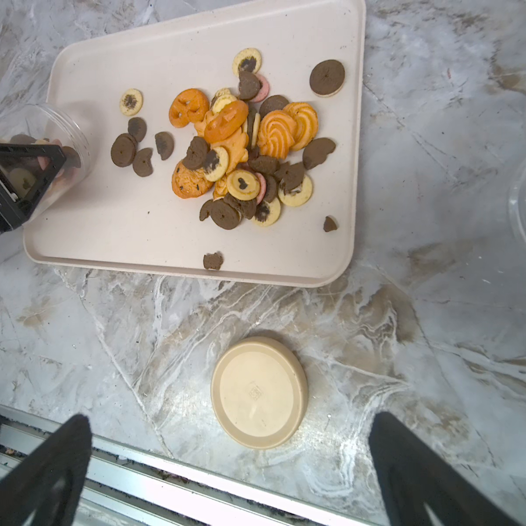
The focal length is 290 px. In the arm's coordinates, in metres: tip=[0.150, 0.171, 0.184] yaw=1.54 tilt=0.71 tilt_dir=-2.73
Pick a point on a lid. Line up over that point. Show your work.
Lid: at (259, 392)
Spot straight below the gripper: (301, 358)
Gap right in the picture ~ -0.033 m
Gap up in the picture ~ -0.026 m
Picture right, in the arm's axes = (cos(yaw), sin(yaw)) = (cos(1.54), sin(1.54)) = (0.031, 1.000)
Picture up, in the arm's axes = (-sin(yaw), cos(yaw)) = (-1.000, 0.031)
Move = gap right * picture right + gap up * picture up = -0.033 * (0.031, 1.000) + (-0.026) * (-1.000, 0.031) = (0.025, -0.034) m
New position = tip + move = (0.150, 0.171) + (0.025, -0.034) = (0.175, 0.137) m
Distance to move = sqrt(0.025**2 + (-0.034)**2) = 0.042 m
Already lined up (within 0.02 m)? 0.042 >= 0.02, so no
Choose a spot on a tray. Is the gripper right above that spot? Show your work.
Tray: at (182, 268)
Spot straight below the gripper: (301, 358)
Gap right in the picture ~ -0.116 m
Gap up in the picture ~ 0.076 m
Picture right, in the arm's axes = (cos(yaw), sin(yaw)) = (cos(1.54), sin(1.54)) = (0.031, 1.000)
Picture up, in the arm's axes = (-sin(yaw), cos(yaw)) = (-1.000, 0.031)
Move = gap right * picture right + gap up * picture up = -0.116 * (0.031, 1.000) + 0.076 * (-1.000, 0.031) = (-0.080, -0.114) m
New position = tip + move = (0.150, 0.171) + (-0.080, -0.114) = (0.070, 0.057) m
Distance to move = sqrt((-0.080)**2 + (-0.114)**2) = 0.139 m
Lined up (within 0.02 m)? 0.139 >= 0.02, so no
